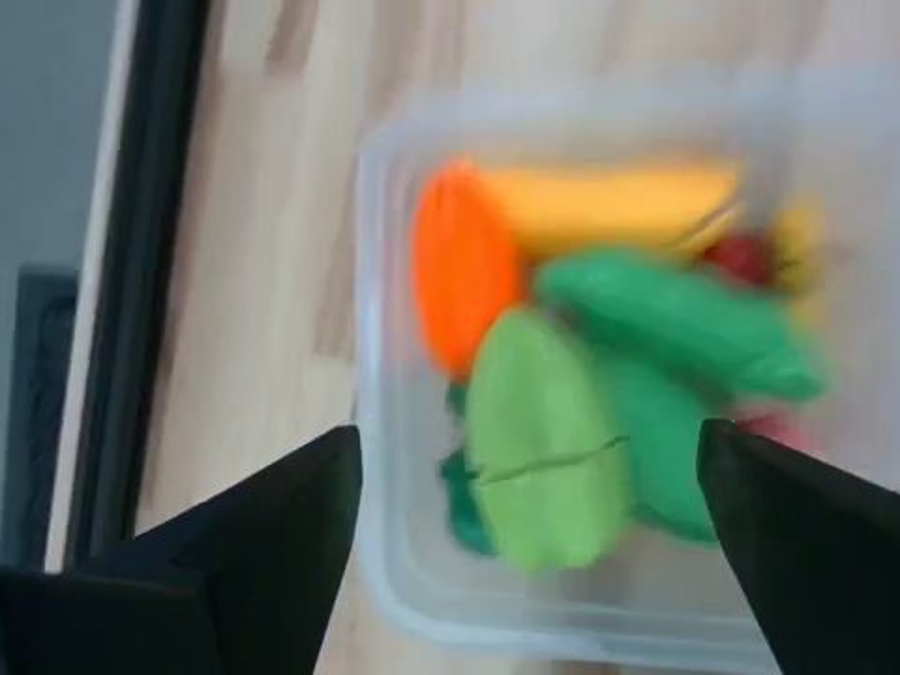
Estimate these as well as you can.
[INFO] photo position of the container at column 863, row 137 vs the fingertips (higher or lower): Higher
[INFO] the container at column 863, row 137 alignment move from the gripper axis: Right 135 millimetres and up 51 millimetres
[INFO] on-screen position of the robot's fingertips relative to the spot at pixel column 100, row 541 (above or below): Above
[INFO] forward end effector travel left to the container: 140 millimetres
